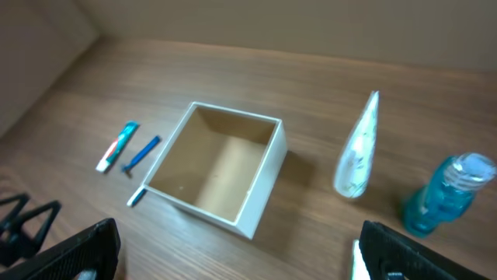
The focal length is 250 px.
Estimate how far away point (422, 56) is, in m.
0.513
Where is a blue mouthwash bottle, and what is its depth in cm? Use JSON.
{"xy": [440, 201], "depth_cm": 28.1}
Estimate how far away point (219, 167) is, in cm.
52.3
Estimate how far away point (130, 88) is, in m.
0.740
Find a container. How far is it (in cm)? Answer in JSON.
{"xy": [213, 174], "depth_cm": 51.8}
